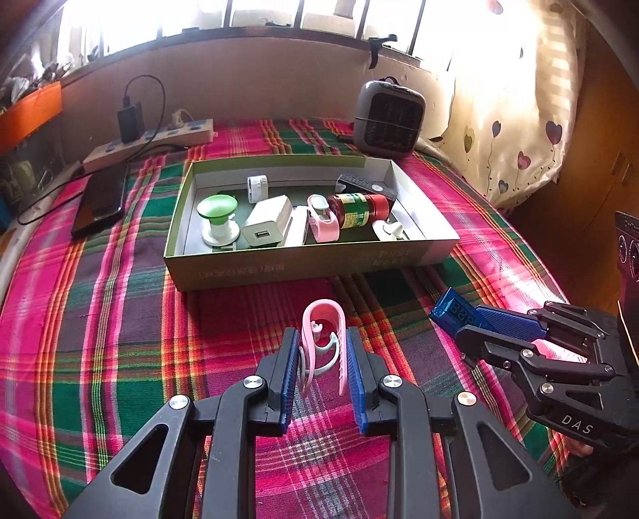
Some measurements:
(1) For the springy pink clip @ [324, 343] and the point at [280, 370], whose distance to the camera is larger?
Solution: My answer is the springy pink clip @ [324, 343].
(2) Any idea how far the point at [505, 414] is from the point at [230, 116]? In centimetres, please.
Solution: Approximately 61.7 centimetres.
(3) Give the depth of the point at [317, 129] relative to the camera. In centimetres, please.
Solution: It's 43.6 centimetres away.
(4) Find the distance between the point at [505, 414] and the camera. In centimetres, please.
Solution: Looks like 12.8 centimetres.
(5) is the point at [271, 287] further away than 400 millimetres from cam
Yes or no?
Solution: no
